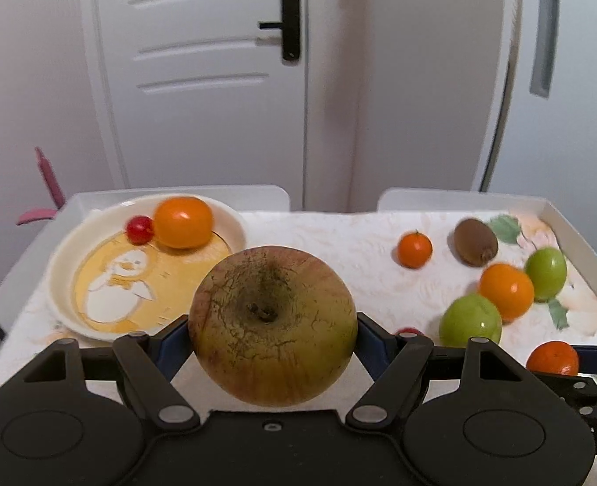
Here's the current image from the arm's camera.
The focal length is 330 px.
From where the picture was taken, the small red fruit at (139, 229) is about 0.306 m away.
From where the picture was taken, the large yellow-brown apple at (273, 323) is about 0.115 m away.
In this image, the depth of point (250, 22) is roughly 0.914 m.
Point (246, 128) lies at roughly 1.157 m from the camera.
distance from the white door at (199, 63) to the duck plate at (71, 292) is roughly 1.011 m
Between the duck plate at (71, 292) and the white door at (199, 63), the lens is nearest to the duck plate.
